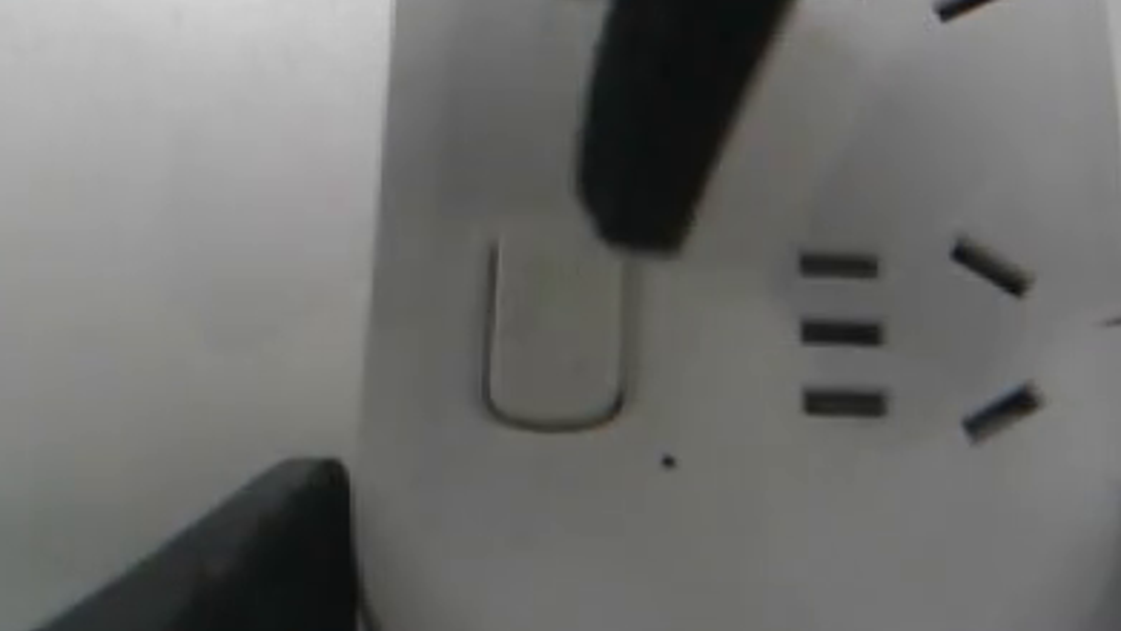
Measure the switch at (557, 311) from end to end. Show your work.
Real size: about 1.7 cm
Endpoints: (554, 431), (560, 230)
Apparent size = sqrt((560 - 554)^2 + (431 - 230)^2) = 201 px
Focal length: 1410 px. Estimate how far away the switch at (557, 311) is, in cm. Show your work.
Depth = focal length * real size / apparent size = 1410 * 1.7 / 201 = 11.9 cm
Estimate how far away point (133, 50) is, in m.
0.15
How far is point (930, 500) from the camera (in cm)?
11.3
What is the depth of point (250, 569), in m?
0.10
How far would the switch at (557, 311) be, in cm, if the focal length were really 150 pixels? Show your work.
Depth = focal length * real size / apparent size = 150 * 1.7 / 201 = 1.3 cm
